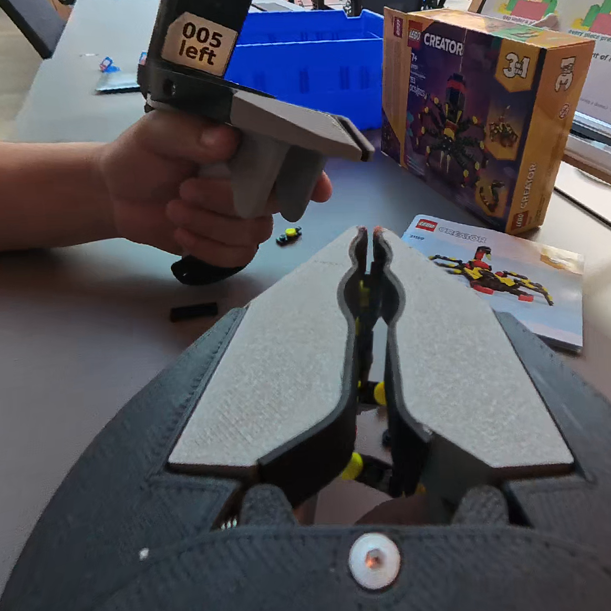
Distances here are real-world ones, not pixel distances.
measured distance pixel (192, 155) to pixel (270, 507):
0.20 m
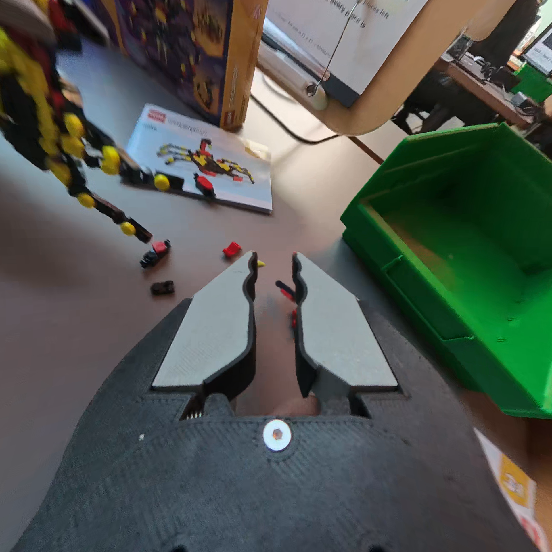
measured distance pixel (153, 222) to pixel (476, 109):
1.74 m
